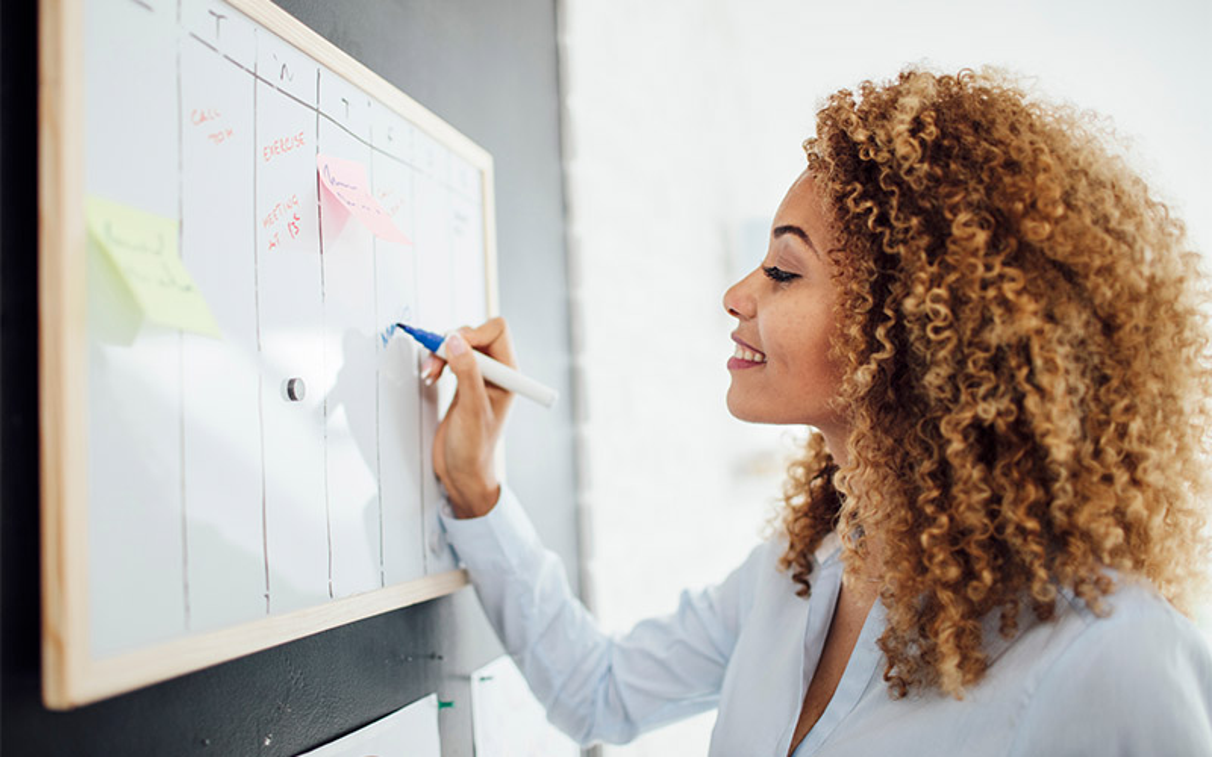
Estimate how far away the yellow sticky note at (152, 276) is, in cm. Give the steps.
Edge pixels: (116, 203), (205, 336)
Actual size ≈ 9.6 cm
Size in the image = sqrt((205 - 116)^2 + (336 - 203)^2) = 160 px
Focal length ≈ 800 px
Distance from the camera = focal length * actual size / size in the image = 800 * 9.6 / 160 = 48.0 cm
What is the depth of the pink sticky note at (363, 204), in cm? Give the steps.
Edge pixels: (324, 235), (405, 235)
Actual size ≈ 7.1 cm
Size in the image = 405 - 324 = 81 px
Distance from the camera = focal length * actual size / size in the image = 800 * 7.1 / 81 = 70.1 cm
